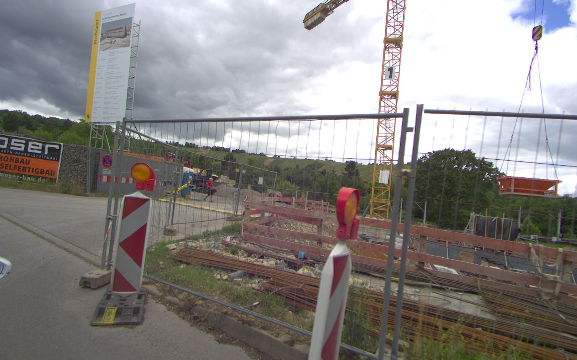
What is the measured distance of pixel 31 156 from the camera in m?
11.6

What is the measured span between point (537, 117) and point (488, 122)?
258 millimetres

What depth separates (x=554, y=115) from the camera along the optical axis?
5.92 feet

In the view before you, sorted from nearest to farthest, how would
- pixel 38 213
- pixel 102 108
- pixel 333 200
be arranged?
pixel 38 213 < pixel 102 108 < pixel 333 200

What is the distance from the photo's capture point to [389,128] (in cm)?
218

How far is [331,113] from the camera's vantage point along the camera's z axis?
7.57 feet

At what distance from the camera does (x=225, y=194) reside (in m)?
35.1

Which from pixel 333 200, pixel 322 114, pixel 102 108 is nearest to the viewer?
pixel 322 114

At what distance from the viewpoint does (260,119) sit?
107 inches

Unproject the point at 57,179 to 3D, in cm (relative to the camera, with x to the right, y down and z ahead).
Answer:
(-933, -34, 1191)

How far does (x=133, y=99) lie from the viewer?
574 inches

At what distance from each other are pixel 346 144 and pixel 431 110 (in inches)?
25.4

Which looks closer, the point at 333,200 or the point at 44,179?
the point at 44,179

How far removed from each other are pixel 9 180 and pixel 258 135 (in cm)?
1337

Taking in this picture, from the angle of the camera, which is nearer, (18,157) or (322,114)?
(322,114)

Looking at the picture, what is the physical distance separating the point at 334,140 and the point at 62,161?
542 inches

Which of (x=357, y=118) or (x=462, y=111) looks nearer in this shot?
(x=462, y=111)

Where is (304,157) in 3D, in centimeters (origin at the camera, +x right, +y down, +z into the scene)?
(13, -25, 248)

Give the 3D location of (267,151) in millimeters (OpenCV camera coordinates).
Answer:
(-202, -319, 2703)

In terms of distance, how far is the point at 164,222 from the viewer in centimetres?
835

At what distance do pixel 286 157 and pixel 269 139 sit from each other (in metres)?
0.24

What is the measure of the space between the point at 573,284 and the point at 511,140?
1826 centimetres

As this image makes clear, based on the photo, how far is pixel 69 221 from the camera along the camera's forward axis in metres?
6.84
